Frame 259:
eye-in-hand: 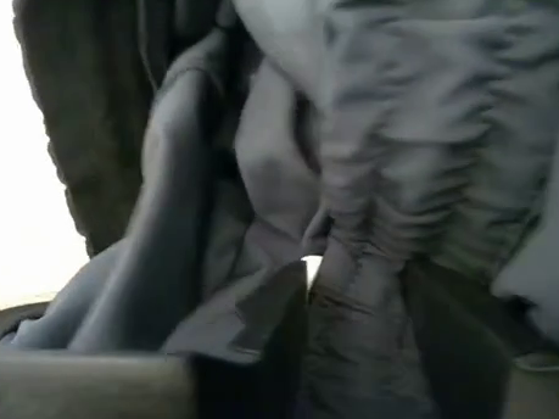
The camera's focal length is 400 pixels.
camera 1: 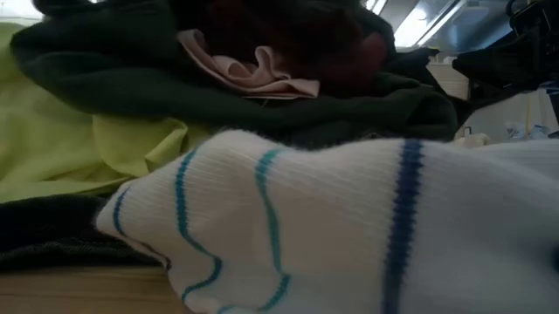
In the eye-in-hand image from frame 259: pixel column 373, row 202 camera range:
0.089 meters
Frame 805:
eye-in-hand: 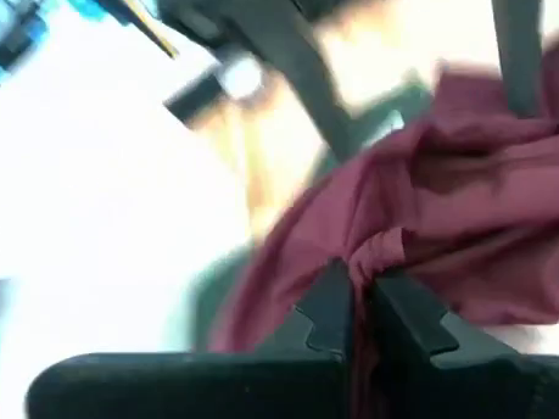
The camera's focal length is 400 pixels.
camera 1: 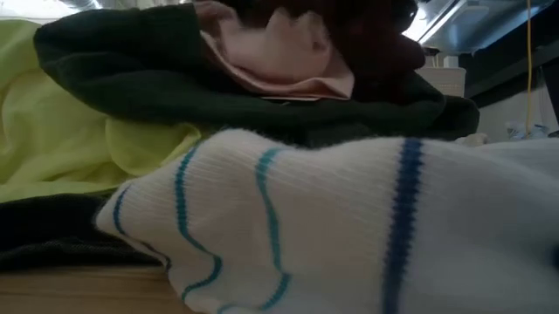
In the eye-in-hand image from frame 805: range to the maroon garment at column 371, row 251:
0.099 meters
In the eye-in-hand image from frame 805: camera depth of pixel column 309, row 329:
0.065 meters
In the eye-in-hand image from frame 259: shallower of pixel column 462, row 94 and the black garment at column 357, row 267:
Pixel column 462, row 94
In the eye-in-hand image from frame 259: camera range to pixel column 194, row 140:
0.108 meters
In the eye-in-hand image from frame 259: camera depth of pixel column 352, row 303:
0.093 meters
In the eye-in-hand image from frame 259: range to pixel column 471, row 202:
0.082 meters
